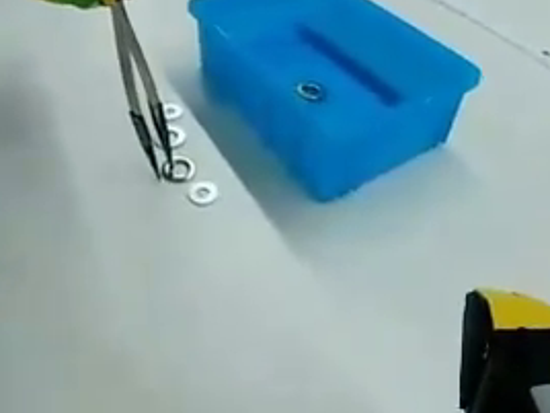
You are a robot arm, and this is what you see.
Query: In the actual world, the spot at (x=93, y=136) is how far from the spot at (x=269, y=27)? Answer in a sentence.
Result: That's roughly 15.8 cm.
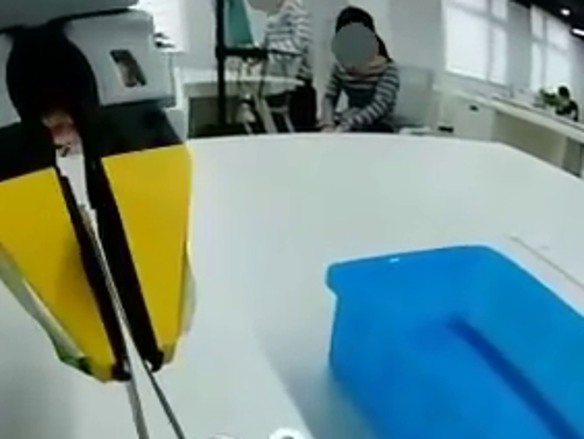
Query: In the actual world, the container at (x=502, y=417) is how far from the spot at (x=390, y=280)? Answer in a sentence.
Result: That's roughly 8.9 cm.
